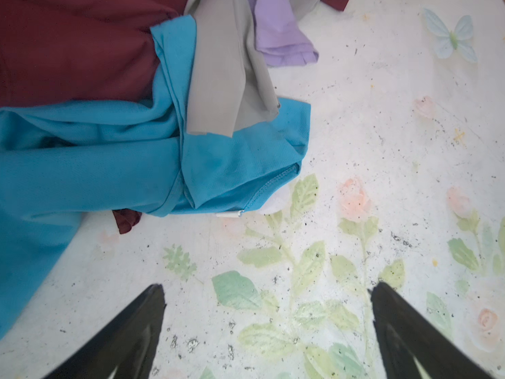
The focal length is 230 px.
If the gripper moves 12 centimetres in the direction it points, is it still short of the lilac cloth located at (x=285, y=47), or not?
yep
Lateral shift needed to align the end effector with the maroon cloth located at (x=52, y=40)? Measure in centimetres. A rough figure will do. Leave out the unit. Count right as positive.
-11
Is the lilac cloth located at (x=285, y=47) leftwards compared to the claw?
nope
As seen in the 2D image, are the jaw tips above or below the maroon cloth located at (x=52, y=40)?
below
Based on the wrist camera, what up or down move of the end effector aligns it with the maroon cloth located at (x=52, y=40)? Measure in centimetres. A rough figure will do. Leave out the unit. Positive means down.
-9
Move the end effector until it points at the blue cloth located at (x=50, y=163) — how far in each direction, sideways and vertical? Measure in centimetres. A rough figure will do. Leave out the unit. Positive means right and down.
[-13, -3]
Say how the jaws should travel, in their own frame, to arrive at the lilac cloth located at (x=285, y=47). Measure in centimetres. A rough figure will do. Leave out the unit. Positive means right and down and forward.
[2, -9, 26]
